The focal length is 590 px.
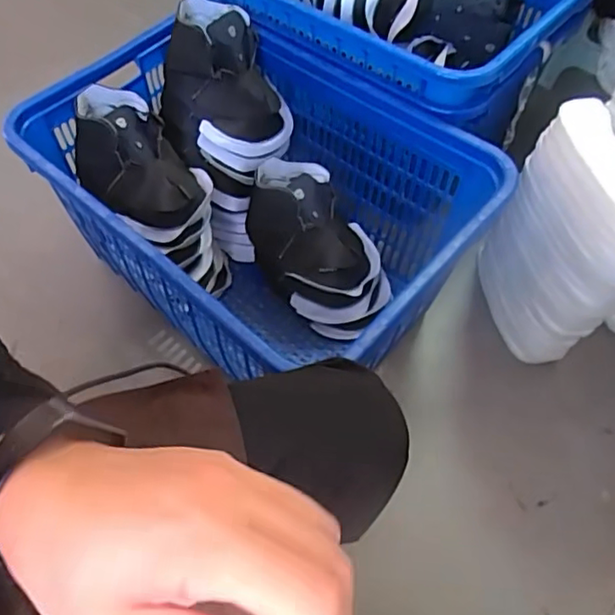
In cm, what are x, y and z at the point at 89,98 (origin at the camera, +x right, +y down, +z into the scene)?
(-40.3, -38.8, 102.3)

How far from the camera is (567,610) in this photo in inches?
38.81

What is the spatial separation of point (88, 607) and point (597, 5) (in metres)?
1.598

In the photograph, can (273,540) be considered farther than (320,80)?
No

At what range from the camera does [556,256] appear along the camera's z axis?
3.172ft

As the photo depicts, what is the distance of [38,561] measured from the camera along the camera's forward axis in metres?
0.214

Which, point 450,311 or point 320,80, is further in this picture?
point 450,311

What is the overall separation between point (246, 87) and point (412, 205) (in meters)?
0.378

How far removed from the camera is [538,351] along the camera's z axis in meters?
1.144

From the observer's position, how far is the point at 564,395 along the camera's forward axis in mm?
1158

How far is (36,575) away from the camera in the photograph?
216 millimetres

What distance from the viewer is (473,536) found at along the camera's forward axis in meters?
1.040

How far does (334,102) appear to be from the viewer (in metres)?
1.099

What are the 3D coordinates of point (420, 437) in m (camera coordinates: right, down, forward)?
(0.193, 0.221, 1.098)

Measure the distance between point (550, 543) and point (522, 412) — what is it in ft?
0.703

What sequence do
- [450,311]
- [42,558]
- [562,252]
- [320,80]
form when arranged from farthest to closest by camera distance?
1. [450,311]
2. [320,80]
3. [562,252]
4. [42,558]

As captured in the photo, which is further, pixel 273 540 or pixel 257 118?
pixel 257 118

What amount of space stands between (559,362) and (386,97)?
599mm

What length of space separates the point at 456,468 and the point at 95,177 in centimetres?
81.2

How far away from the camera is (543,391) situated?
1.156m

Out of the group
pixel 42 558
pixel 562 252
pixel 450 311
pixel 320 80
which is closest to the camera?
pixel 42 558

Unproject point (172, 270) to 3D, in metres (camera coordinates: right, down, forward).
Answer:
(-0.186, -0.054, 0.790)

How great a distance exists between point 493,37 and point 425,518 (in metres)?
0.959
